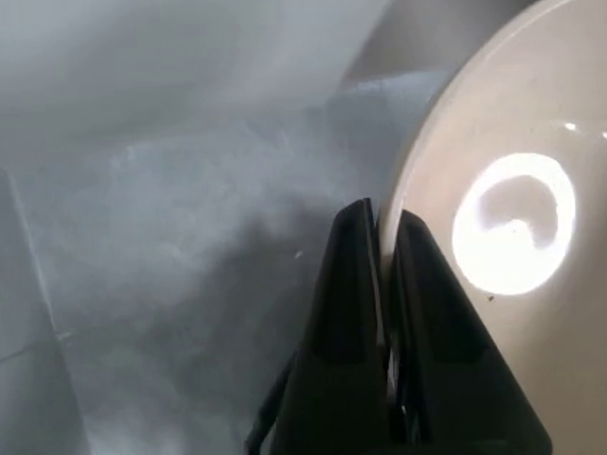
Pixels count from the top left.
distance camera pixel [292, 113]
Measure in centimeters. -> Around 72.1 cm.
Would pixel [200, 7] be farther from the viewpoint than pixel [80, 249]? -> No.
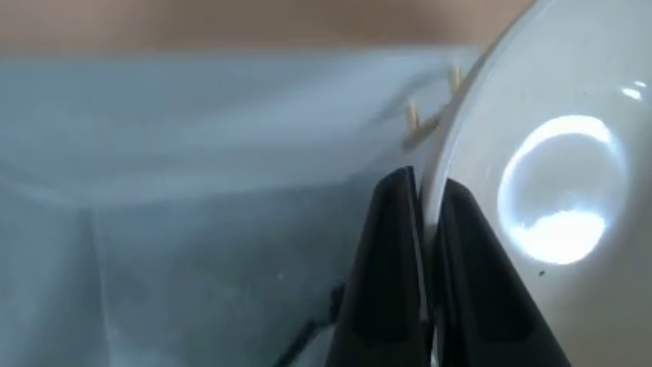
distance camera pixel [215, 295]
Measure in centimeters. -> Around 92.7 cm.
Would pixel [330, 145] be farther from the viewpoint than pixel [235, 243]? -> No.
